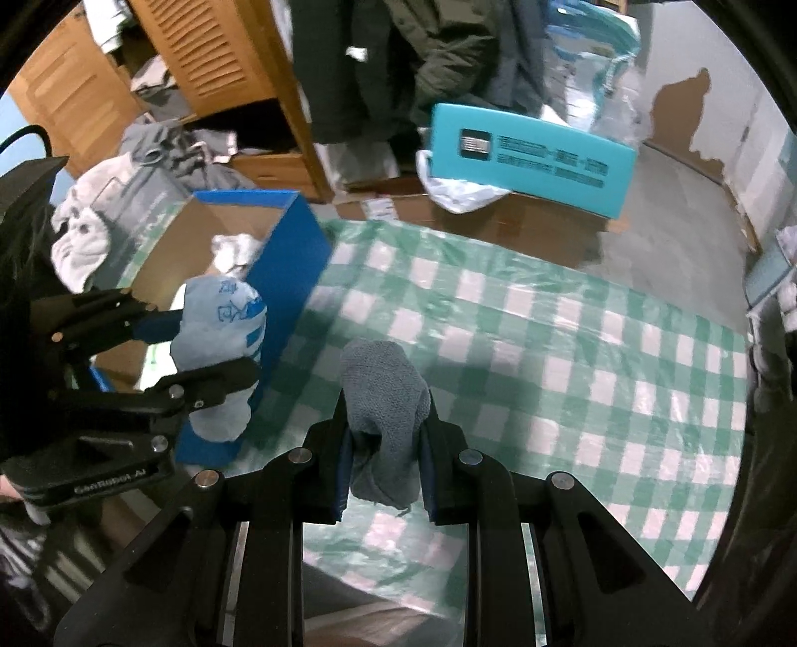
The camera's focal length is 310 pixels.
[request] From this photo, how wide is the grey knitted sock seen at (388, 400), in cm? Roughly is fine.
[reply] approx. 2 cm
[request] Which is the more distant of the green-and-white checked cloth seen at (557, 367) and the teal box seen at (510, 151)?
[reply] the teal box
[request] Tell me the distance from the camera to the grey knitted sock seen at (388, 400). I need it in cm. Roughly is fine.
[reply] approx. 9 cm
